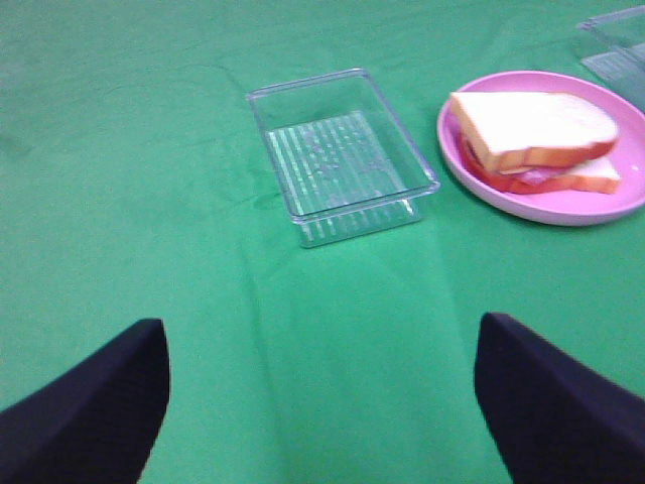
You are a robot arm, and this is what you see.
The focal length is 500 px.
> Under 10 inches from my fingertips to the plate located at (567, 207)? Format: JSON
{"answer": false}
